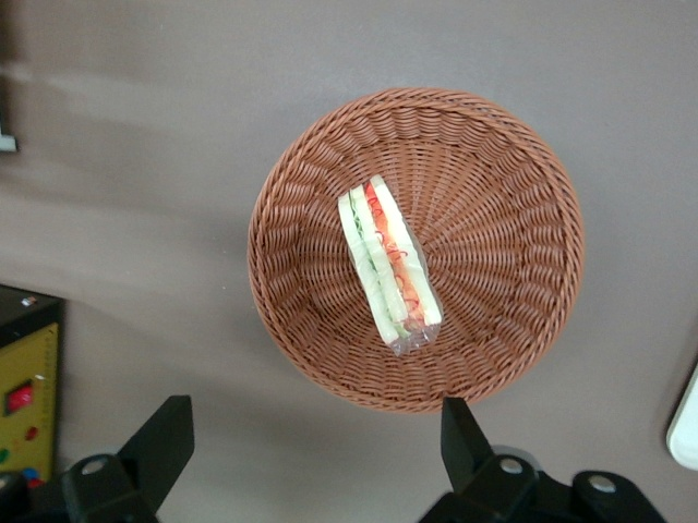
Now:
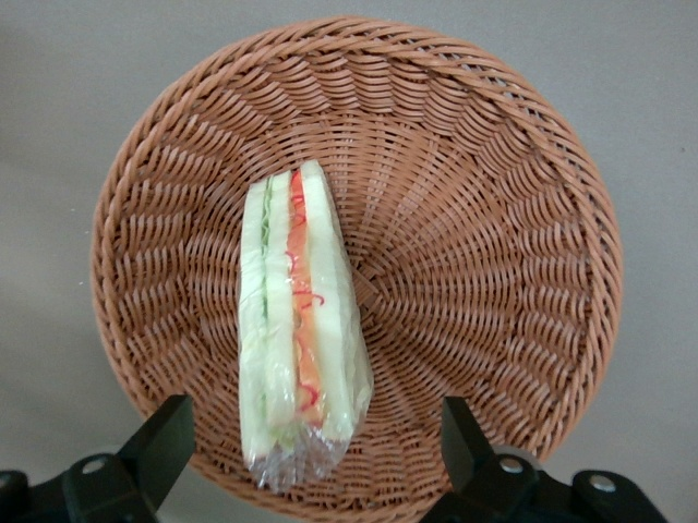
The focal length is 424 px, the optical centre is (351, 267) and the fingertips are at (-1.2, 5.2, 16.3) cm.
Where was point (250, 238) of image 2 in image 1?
[349, 228]
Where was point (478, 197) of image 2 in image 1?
[482, 179]
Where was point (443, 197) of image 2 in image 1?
[460, 183]
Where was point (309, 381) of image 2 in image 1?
[410, 296]
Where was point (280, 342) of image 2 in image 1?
[389, 279]
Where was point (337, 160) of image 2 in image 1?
[389, 172]
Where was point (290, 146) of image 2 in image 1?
[357, 169]
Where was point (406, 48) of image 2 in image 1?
[426, 101]
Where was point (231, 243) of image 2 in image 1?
[327, 239]
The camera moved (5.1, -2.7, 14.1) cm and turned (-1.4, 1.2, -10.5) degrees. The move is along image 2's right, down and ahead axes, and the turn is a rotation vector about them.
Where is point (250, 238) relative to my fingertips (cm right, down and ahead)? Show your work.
Match in image 1: (349, 228)
Lens distortion: small
Corrected for the turn = (349, 228) rotated by (1.4, -1.2, 10.5) degrees = (348, 217)
Shift in x = 348 - 250 = 98 px
Pixels from centre = 348 - 351 = -3 px
Depth = (focal length * move right - pixels from centre * move ahead) / shift = (424 * 5.1 - (-3) * 14.1) / 98 = (2162.4 - (-42.3)) / 98 = 2204.7 / 98 = 22.5 cm
Right of the camera = (x - centre x) * depth / focal length = (250 - 351) * 22.5 / 424 = -5.4 cm
Down from the camera = (y - centre y) * depth / focal length = (238 - 267) * 22.5 / 424 = -1.5 cm
From the fingertips = (right, down, depth) - fingertips = (-5.4, -1.5, 22.5) - (-1.2, 5.2, 16.3) = (-4.2, -6.7, 6.2) cm
Between the fingers? no
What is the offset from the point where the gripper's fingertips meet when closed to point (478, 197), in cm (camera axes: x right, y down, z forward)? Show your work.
Match in image 1: (482, 179)
Lens distortion: small, but the parallax is too slight for a reliable depth
Depth by eye: about 25.3 cm
Right of the camera = (x - centre x) * depth / focal length = (478 - 351) * 25.3 / 424 = 7.6 cm
Down from the camera = (y - centre y) * depth / focal length = (197 - 267) * 25.3 / 424 = -4.2 cm
From the fingertips = (right, down, depth) - fingertips = (7.6, -4.2, 25.3) - (-1.2, 5.2, 16.3) = (8.8, -9.4, 9.0) cm
Between the fingers? no
